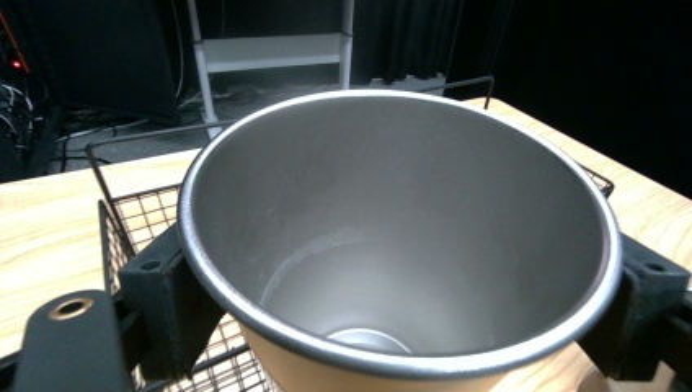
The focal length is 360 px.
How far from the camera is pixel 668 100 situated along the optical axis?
855mm

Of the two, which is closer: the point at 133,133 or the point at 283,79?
the point at 133,133

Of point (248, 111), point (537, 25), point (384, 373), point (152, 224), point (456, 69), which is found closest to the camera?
point (384, 373)

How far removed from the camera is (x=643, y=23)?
0.893m

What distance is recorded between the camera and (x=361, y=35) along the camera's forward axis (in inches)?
81.28

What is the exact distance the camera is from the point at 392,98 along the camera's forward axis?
0.098 m

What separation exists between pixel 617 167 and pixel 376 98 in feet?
1.683

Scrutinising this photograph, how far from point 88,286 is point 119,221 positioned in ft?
0.219

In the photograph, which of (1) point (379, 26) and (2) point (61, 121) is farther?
(1) point (379, 26)

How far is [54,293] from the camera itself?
263 mm

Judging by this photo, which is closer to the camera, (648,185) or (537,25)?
(648,185)

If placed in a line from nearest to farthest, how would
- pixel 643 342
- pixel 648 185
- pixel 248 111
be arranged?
pixel 643 342, pixel 648 185, pixel 248 111

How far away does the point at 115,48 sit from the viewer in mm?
1324

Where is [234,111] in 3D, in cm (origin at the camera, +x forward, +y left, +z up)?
(180.0, 57.0, 43.0)

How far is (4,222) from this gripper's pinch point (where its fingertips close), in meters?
0.372

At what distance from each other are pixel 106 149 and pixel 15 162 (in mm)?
379

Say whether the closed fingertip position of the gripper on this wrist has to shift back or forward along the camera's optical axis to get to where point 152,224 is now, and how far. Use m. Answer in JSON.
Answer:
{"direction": "forward", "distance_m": 0.211}

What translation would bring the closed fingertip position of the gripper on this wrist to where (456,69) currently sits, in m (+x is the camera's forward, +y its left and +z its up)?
(1.263, -0.418, 0.502)

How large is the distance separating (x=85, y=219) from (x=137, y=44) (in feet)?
4.071

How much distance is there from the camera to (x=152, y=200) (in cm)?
35.3

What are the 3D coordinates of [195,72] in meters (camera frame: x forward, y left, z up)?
(1.766, 0.758, 0.620)

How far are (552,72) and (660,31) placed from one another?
1.038 feet

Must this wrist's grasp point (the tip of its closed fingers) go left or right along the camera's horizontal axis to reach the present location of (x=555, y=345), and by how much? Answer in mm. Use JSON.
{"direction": "right", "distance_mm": 19}

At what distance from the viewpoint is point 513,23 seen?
126.3cm

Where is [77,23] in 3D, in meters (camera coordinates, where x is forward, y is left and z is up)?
(1.308, 1.000, 0.643)

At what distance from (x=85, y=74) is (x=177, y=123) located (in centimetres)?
38.3

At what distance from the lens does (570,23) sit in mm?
1088
